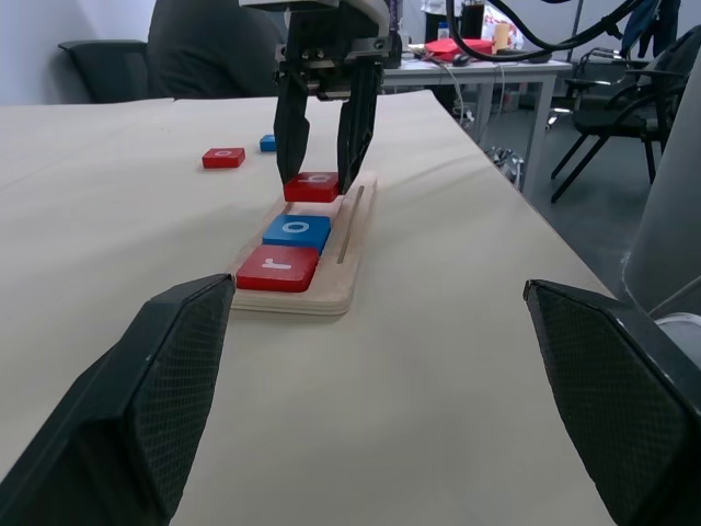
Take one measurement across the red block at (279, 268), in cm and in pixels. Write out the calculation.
Physical span: about 3.4 cm
Opposite edges: (242, 266), (315, 271)
Span in pixels = sqrt((315 - 242)^2 + (271 - 266)^2) = 73 px
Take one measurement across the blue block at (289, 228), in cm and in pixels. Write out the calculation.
Physical span: about 3.3 cm
Opposite edges: (269, 225), (328, 236)
Span in pixels = sqrt((328 - 269)^2 + (236 - 225)^2) = 60 px
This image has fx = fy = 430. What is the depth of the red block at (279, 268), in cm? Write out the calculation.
Depth = focal length * physical span / span in pixels = 430 * 3.4 / 73 = 20.0 cm
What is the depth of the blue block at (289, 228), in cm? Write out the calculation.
Depth = focal length * physical span / span in pixels = 430 * 3.3 / 60 = 23.6 cm
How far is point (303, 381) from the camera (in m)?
0.15
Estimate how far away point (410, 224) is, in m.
0.26
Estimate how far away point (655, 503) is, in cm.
6.1
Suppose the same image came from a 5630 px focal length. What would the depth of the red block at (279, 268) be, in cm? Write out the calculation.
Depth = focal length * physical span / span in pixels = 5630 * 3.4 / 73 = 262.2 cm
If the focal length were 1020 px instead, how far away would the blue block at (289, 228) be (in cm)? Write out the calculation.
Depth = focal length * physical span / span in pixels = 1020 * 3.3 / 60 = 56.1 cm
